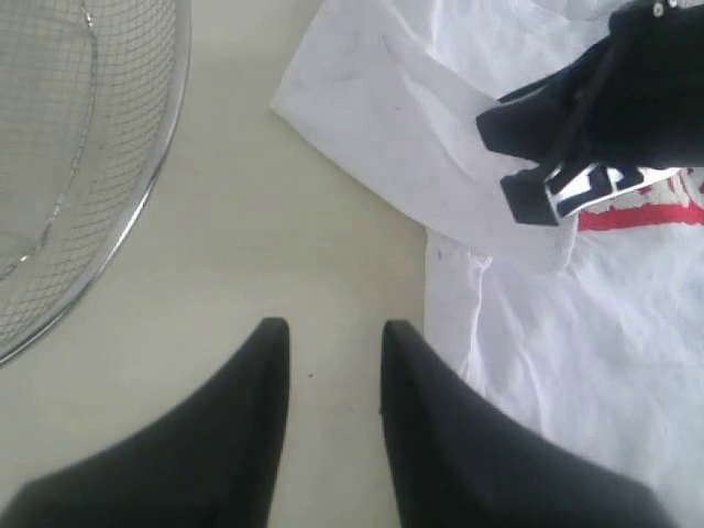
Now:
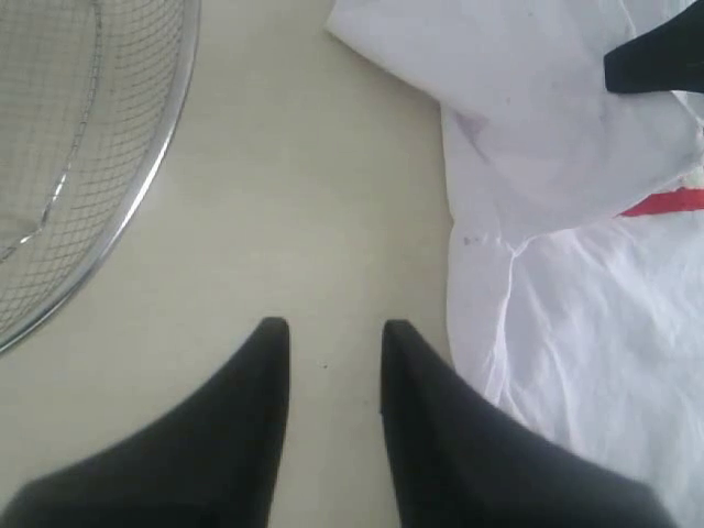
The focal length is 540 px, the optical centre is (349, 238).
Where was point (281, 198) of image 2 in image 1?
[267, 216]
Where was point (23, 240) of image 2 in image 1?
[23, 258]
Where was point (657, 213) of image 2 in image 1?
[624, 227]
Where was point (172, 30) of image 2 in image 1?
[164, 60]
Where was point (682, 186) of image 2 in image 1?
[647, 202]
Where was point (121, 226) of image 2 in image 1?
[117, 242]
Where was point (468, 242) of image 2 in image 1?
[441, 256]
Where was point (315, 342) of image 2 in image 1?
[300, 352]
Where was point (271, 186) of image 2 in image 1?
[258, 205]
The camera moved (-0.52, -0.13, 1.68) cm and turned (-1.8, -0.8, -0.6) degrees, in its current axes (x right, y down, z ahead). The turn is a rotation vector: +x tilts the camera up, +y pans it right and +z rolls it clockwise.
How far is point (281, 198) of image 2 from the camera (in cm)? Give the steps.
Match in image 1: (267, 216)
Lens distortion: small
With the camera's turn undone = (267, 216) rotated by (1.8, 0.8, 0.6) degrees = (275, 198)
Shift in x = 275 - 281 = -6 px, too small to triangulate
Depth by eye: about 28.4 cm
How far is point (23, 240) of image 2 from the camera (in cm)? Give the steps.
Match in image 1: (23, 258)
Lens distortion: small
With the camera's turn undone = (23, 258) rotated by (1.8, 0.8, 0.6) degrees = (33, 238)
Shift in x = 33 - 23 = 10 px
Pixels from centre = 33 - 349 = -316 px
Depth = (focal length * move right - pixels from centre * move ahead) / shift = (540 * (-0.52) - (-316) * 1.68) / 10 = (-280.8 - (-530.88)) / 10 = 250.08 / 10 = 25.0 cm
